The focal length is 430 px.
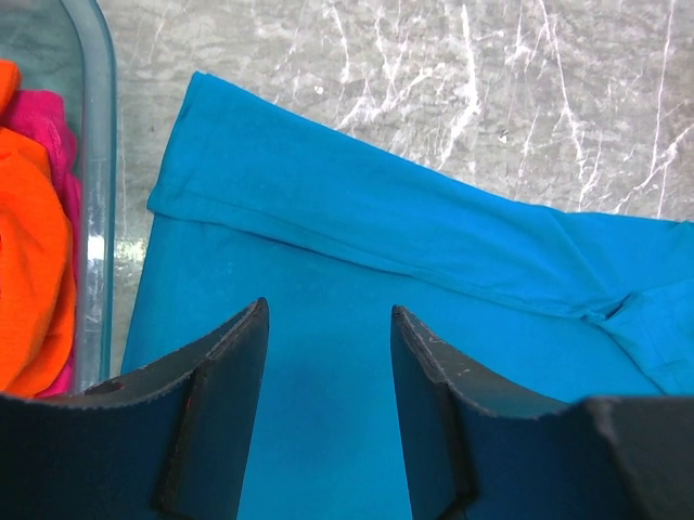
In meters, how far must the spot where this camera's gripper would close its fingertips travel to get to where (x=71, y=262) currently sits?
0.155

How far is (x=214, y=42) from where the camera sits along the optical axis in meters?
0.308

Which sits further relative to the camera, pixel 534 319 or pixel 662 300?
pixel 662 300

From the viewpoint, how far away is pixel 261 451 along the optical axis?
0.294m

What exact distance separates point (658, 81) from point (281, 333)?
49.9 centimetres

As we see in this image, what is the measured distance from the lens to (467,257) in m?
0.358

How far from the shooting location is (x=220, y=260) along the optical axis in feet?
0.961

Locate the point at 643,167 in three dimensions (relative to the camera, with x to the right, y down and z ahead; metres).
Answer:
(0.320, -0.102, 0.450)

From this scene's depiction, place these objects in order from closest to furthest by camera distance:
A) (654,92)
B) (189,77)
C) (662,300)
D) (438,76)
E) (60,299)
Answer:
(60,299), (189,77), (438,76), (662,300), (654,92)

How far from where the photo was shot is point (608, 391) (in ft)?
1.329

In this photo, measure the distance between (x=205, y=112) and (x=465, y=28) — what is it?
0.252 m

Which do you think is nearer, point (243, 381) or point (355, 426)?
point (243, 381)

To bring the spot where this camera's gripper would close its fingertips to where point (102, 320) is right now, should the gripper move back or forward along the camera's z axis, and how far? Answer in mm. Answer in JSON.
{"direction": "forward", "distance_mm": 46}

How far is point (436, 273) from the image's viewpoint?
1.142ft

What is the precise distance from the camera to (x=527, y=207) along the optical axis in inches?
15.02

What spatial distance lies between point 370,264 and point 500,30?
0.875ft

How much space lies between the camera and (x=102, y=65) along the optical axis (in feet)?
0.680

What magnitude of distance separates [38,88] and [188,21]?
0.110 m

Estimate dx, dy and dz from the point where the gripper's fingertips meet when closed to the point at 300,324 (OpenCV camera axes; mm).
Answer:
(-27, 27, 161)

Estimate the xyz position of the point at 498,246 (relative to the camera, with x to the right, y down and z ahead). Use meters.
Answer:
(0.133, -0.014, 0.368)

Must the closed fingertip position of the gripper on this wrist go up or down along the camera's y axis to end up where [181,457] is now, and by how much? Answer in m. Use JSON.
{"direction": "down", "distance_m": 0.017}

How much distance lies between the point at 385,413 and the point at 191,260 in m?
0.184

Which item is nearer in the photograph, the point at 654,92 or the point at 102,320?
the point at 102,320

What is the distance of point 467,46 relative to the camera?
1.266ft

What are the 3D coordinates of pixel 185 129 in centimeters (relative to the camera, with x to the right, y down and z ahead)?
(-11.0, -9.2, 29.2)

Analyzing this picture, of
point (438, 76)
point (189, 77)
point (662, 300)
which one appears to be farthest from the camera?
point (662, 300)

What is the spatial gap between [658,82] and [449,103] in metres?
0.282
